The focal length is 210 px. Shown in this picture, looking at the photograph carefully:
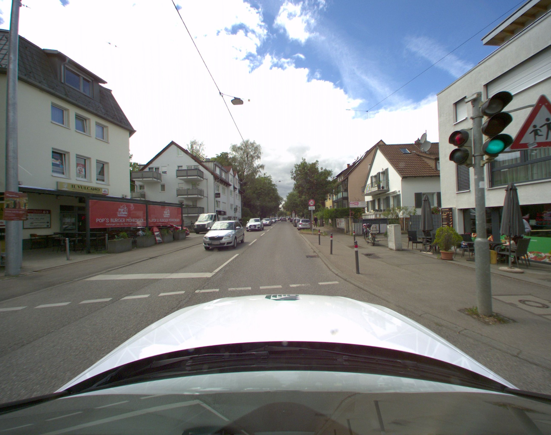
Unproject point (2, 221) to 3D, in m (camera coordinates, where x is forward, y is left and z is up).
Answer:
(7.02, 9.42, -0.19)

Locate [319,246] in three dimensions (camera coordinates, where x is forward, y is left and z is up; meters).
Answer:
(10.42, -2.03, -1.53)

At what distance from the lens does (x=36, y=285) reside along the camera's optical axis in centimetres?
513

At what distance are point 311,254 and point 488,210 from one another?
125ft

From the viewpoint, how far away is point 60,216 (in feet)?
41.9

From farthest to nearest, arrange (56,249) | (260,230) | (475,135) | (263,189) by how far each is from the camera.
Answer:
(263,189), (260,230), (56,249), (475,135)

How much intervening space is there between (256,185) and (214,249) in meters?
43.6

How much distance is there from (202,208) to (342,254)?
25820 millimetres

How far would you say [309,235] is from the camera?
17.8 m

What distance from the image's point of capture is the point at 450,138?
11.2 ft

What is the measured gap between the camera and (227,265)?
270 inches

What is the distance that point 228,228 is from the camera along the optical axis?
1137 cm

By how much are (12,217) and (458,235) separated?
50.0 ft

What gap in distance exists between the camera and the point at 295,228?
28.3m

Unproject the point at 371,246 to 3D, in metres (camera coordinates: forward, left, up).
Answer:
(10.64, -4.73, -1.54)

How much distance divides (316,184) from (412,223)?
29.1ft

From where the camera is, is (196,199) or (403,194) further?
(196,199)

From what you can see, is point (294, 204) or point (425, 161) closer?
point (425, 161)

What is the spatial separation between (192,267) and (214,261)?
87 centimetres

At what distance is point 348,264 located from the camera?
6481 millimetres

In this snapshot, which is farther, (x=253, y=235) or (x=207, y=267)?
(x=253, y=235)

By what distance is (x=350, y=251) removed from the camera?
30.4 feet

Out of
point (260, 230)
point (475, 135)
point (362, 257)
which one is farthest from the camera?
point (260, 230)
